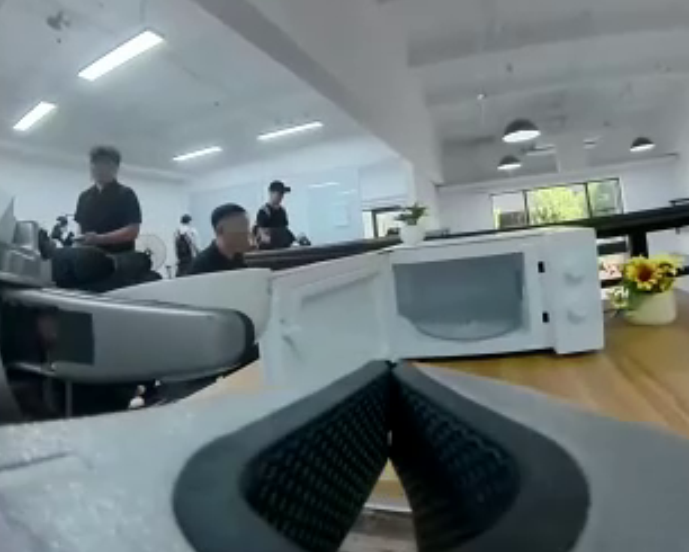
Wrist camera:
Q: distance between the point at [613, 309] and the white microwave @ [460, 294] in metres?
0.42 m
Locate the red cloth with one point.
I can't spot any red cloth.
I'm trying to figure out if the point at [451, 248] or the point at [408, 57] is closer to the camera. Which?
I'd say the point at [451, 248].
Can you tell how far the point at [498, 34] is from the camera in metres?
Somewhere near 3.35 m.
